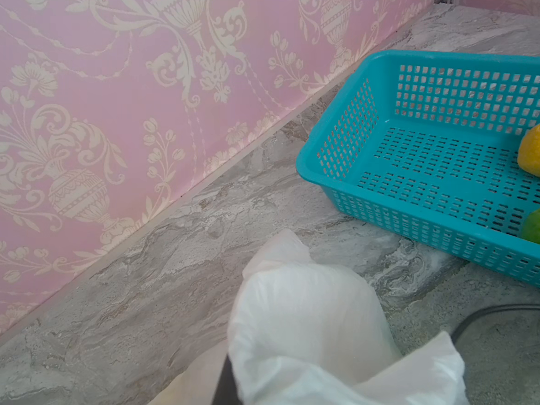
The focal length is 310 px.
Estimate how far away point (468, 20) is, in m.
0.659
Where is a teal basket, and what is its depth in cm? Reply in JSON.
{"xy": [408, 153], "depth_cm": 49.8}
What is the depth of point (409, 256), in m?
0.391
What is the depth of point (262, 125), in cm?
64.6
